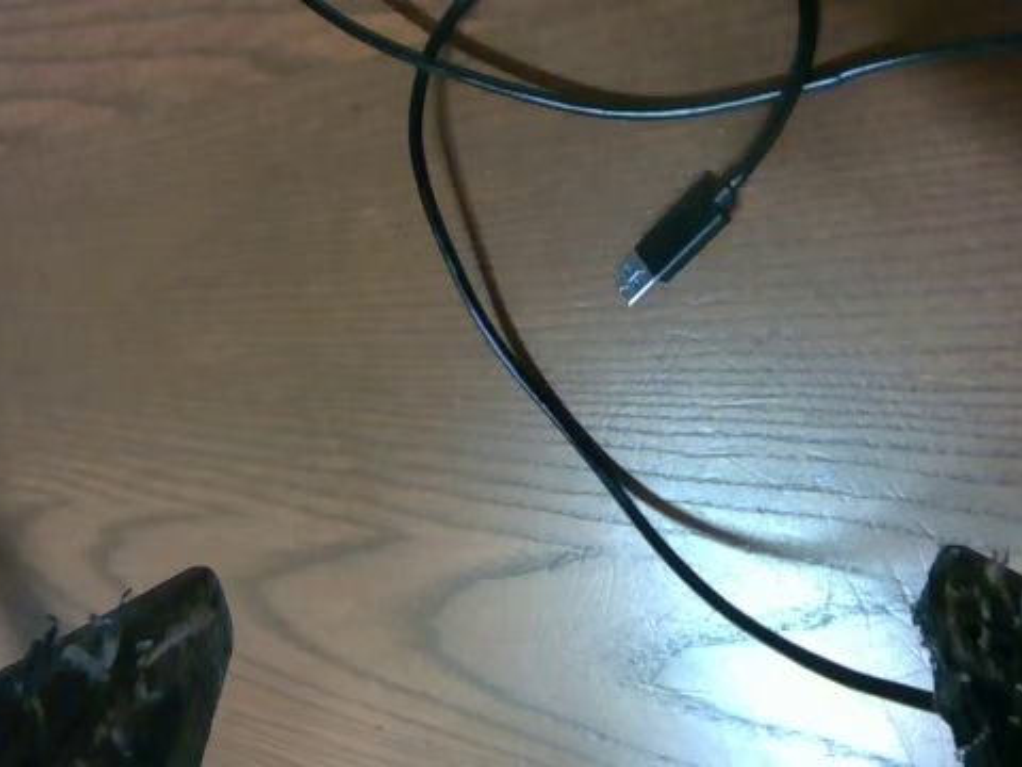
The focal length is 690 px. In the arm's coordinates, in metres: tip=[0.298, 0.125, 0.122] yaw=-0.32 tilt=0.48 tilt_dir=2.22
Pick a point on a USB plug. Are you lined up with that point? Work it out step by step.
USB plug: pixel (693, 222)
Spot straight below the gripper: (727, 429)
Error right in the image: about -0.011 m
Error up in the image: about 0.063 m
Image right, in the arm's axes = (cos(yaw), sin(yaw)) = (cos(-0.32), sin(-0.32)) = (0.949, -0.315)
Image up, in the arm's axes = (-sin(yaw), cos(yaw)) = (0.315, 0.949)
Move = error right * image right + error up * image up = -0.011 * (0.949, -0.315) + 0.063 * (0.315, 0.949) = (0.009, 0.063) m
Target = tip + move = (0.298, 0.125) + (0.009, 0.063) = (0.307, 0.188) m
Length of the move = sqrt(0.009^2 + 0.063^2) = 0.064 m
Lined up (within 0.02 m)? 0.064 >= 0.02, so no
